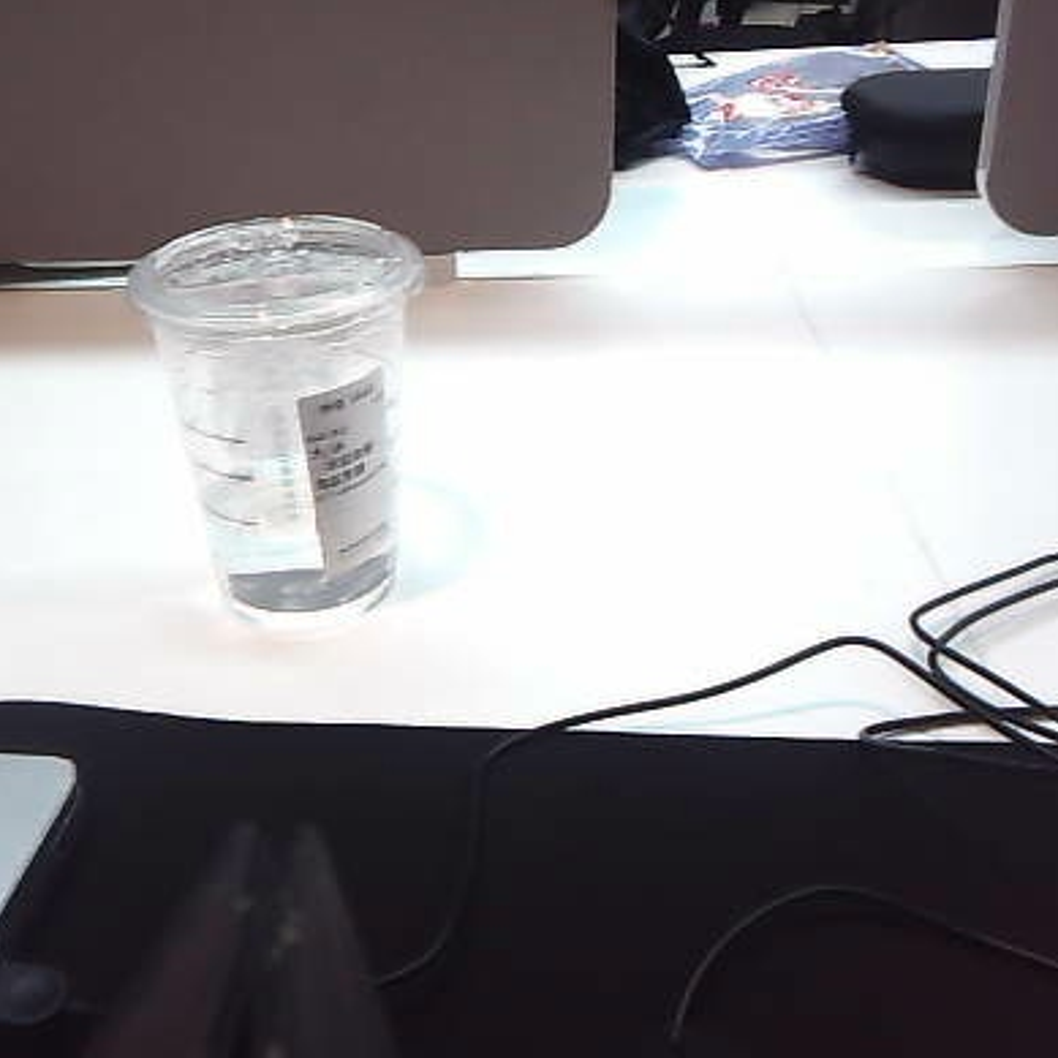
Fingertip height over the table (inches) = 7.0
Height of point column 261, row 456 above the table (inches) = 2.8
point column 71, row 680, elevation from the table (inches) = 0.0
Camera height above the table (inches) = 9.9
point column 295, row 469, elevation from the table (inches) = 2.6
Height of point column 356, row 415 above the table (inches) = 3.2
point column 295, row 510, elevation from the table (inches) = 2.0
